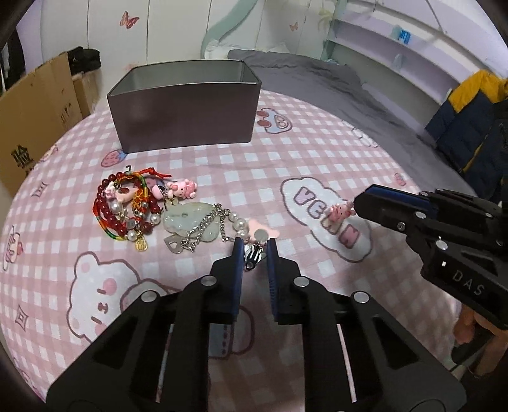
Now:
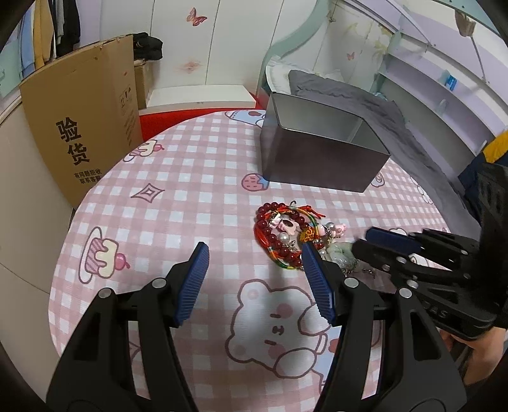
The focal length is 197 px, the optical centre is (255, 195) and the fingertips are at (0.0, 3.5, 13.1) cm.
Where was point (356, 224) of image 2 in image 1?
[223, 180]
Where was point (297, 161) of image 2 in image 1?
[151, 125]
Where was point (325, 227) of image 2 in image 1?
[163, 187]
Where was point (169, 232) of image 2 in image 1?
[44, 217]
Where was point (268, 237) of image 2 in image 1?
[100, 208]
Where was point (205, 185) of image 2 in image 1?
[74, 172]
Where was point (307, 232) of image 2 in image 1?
[135, 196]
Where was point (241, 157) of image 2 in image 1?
[111, 138]
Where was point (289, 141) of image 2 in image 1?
[120, 107]
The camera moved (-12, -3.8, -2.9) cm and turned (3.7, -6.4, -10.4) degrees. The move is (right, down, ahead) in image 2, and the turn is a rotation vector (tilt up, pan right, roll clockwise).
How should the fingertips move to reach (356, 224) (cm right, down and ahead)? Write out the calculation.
Same point in image 1: (223, 180)
Lens distortion: too large to triangulate
Depth ≈ 19.8 cm
Right of the camera ≈ 11.4 cm
Down from the camera ≈ 3.3 cm
Offset = (right, down, depth) − fingertips = (11.4, 3.3, 19.8) − (0.0, 3.5, 13.1) = (11.4, -0.2, 6.7) cm
Between the fingers? no
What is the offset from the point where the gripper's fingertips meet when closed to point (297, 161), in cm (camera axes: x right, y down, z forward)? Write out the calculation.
Same point in image 1: (151, 125)
Lens distortion: too large to triangulate
Depth ≈ 19.5 cm
Right of the camera = (x − centre x) × depth / focal length = (297 − 255) × 19.5 / 197 = 4.2 cm
Down from the camera = (y − centre y) × depth / focal length = (161 − 195) × 19.5 / 197 = -3.4 cm
Offset = (right, down, depth) − fingertips = (4.2, -3.4, 19.5) − (0.0, 3.5, 13.1) = (4.2, -6.9, 6.4) cm
Between the fingers? no
